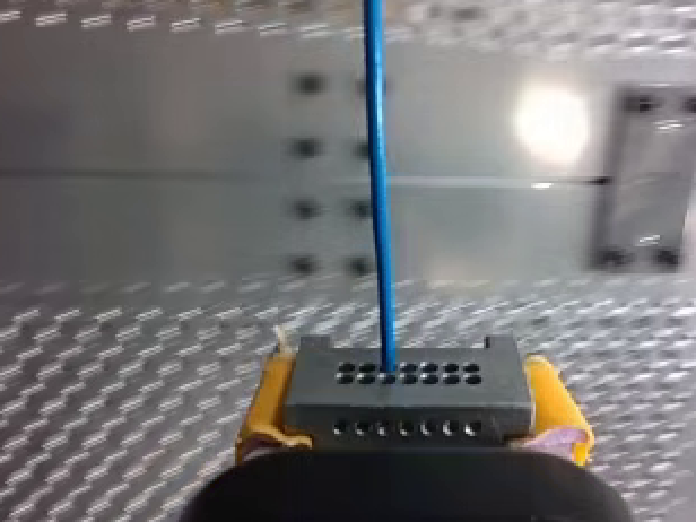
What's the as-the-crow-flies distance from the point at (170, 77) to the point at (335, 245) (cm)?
11.3
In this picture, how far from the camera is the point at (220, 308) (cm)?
36.4
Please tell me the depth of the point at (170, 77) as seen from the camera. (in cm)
33.4
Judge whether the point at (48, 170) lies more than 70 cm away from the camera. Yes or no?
No.
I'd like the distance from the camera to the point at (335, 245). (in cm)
35.8
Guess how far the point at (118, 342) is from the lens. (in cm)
36.6
